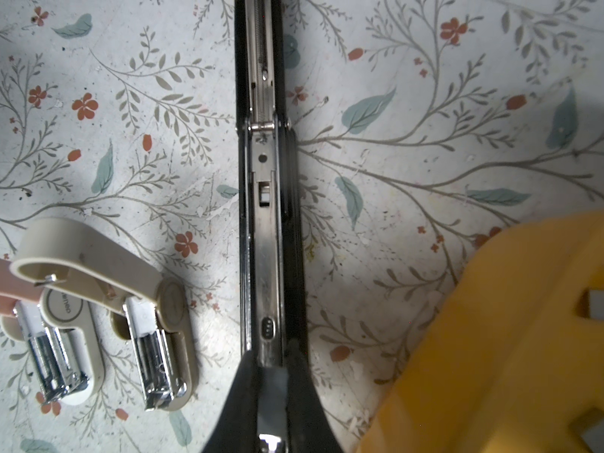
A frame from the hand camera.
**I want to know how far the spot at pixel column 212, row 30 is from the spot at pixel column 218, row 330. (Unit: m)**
0.164 m

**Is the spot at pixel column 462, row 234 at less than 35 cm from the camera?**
Yes

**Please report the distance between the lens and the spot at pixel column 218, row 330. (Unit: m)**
0.140 m

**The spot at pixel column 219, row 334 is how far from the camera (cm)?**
14.0 cm

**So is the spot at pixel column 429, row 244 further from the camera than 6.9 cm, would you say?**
Yes

